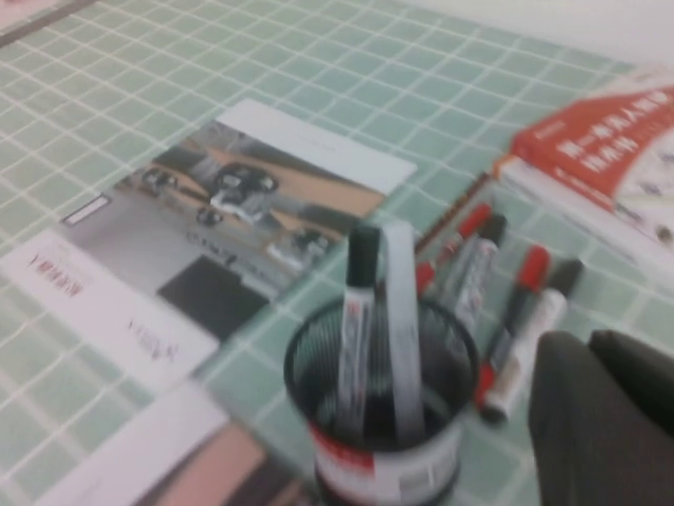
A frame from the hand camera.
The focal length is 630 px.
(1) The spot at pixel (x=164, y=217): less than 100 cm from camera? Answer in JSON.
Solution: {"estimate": true}
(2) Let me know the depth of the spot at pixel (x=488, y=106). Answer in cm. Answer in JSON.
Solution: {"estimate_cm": 62.9}
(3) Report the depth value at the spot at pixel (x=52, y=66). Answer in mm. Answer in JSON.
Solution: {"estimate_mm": 779}
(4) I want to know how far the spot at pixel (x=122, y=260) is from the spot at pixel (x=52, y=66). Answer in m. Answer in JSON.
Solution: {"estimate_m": 0.390}
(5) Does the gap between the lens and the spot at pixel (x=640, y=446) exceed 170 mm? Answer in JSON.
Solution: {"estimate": false}
